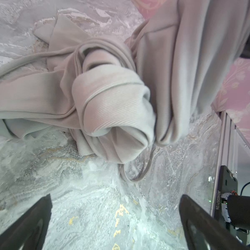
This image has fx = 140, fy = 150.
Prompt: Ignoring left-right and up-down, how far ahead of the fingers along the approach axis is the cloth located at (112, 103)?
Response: ~1.4 in

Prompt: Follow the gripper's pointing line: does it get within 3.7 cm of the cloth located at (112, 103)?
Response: no

